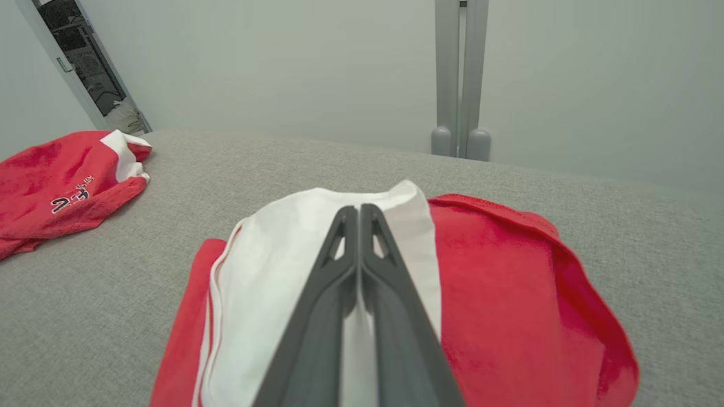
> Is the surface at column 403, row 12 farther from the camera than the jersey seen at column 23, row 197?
Yes.
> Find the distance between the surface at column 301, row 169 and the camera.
Depth: 356 mm.
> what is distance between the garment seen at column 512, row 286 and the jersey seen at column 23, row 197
502 mm
